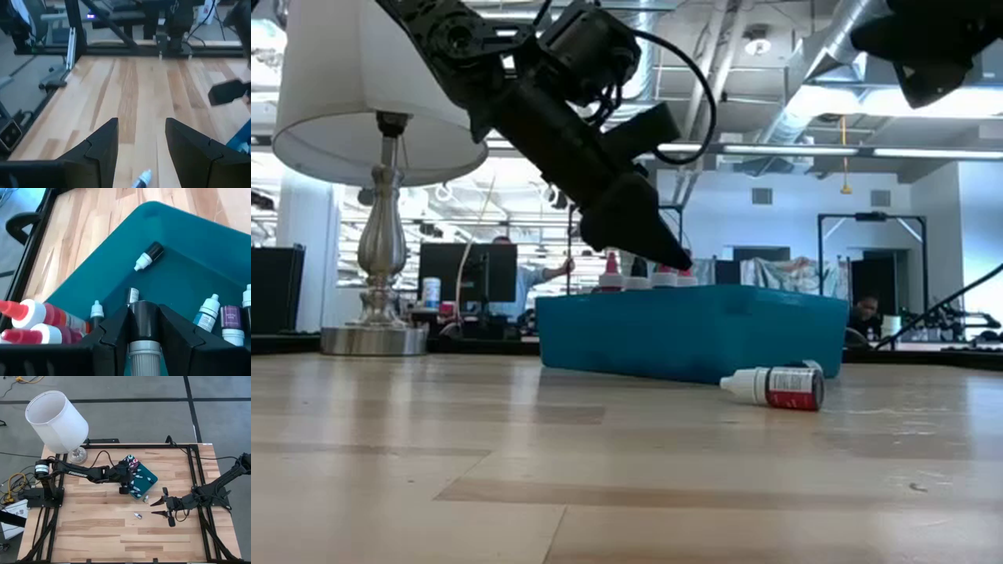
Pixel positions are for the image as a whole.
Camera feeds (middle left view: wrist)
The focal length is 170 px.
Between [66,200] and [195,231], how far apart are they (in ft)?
1.188

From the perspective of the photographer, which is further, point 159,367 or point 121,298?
point 121,298

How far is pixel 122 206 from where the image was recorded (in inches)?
12.90

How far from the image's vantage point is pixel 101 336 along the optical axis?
0.065 metres

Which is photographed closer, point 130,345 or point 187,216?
point 130,345

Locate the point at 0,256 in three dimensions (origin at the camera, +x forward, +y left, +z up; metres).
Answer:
(2.235, 1.634, 0.332)

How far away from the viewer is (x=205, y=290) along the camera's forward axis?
0.192 meters

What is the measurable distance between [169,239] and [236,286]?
0.099m

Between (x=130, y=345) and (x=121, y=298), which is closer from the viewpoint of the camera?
(x=130, y=345)

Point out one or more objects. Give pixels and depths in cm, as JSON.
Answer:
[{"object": "dark bottle", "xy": [142, 320], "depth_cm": 9.1}]

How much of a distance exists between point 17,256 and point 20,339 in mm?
2350

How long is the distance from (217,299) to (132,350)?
0.138 m

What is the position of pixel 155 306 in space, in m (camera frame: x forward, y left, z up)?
(0.098, -0.017, -0.014)

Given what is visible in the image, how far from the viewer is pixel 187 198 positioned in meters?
0.270

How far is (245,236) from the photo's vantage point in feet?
0.446

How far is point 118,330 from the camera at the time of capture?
0.229 ft

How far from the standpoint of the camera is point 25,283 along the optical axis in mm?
333

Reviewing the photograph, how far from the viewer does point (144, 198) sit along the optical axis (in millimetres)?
312
